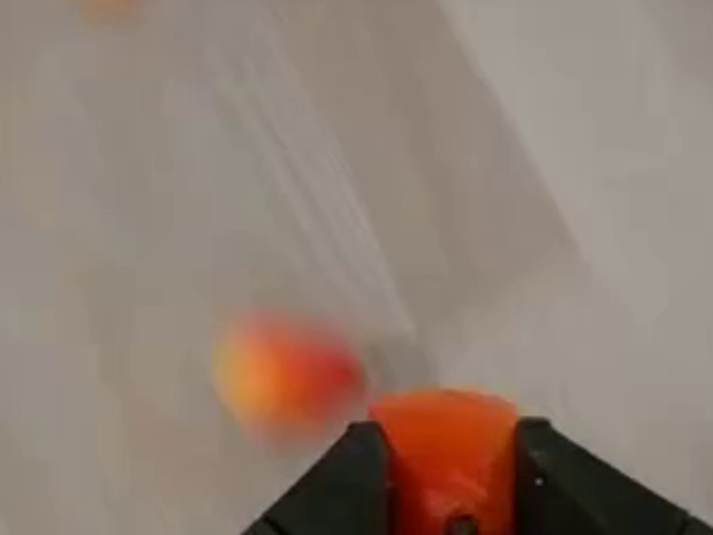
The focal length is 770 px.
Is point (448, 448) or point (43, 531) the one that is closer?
point (448, 448)

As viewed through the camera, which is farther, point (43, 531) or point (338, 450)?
point (43, 531)

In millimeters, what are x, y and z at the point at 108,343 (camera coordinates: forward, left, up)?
(240, 78, -24)

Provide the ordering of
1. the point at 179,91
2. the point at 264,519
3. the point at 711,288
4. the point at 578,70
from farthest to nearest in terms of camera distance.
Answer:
the point at 179,91 > the point at 578,70 > the point at 711,288 > the point at 264,519

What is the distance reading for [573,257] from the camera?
0.204m

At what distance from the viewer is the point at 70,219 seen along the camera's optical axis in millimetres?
259

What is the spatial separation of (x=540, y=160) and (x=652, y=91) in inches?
1.38

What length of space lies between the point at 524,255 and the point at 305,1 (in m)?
0.114

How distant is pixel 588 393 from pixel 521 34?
107 millimetres

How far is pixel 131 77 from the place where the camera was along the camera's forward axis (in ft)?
0.879

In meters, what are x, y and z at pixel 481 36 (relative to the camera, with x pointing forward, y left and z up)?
(0.231, -0.037, 0.068)

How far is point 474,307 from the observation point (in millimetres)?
208

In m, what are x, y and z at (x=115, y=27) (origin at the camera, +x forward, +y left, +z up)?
(0.277, 0.085, 0.085)

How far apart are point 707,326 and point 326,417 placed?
100 millimetres

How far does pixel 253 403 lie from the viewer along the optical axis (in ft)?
0.651

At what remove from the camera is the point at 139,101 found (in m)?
0.264

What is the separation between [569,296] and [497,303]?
1.9 centimetres

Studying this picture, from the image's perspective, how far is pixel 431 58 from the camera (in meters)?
0.234

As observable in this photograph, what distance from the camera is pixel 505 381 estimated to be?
0.655ft

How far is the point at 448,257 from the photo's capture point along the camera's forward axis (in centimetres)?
21.5

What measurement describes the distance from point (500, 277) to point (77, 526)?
0.145 meters

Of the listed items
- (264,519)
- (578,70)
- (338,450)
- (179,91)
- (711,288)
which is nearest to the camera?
(264,519)

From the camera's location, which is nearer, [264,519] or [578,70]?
[264,519]
